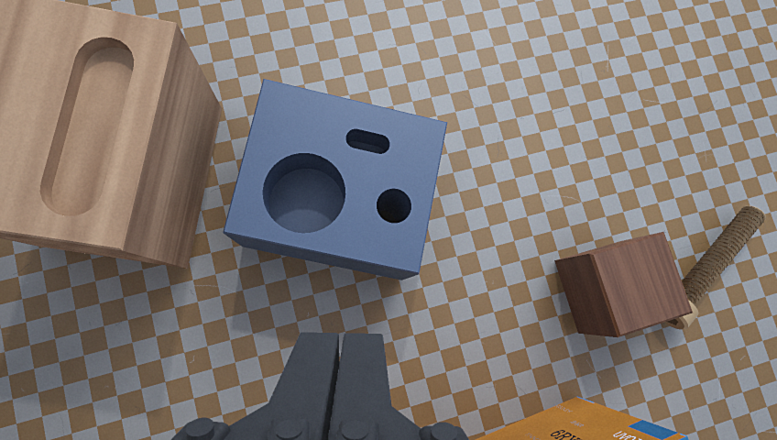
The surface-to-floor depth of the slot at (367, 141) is 0.013 metres.
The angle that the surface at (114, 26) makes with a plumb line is 90 deg.
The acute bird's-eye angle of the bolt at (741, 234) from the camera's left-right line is 45 deg.
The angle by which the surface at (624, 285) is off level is 0 deg.
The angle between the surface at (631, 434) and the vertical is 0 deg.
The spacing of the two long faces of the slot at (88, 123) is 0.016 metres.
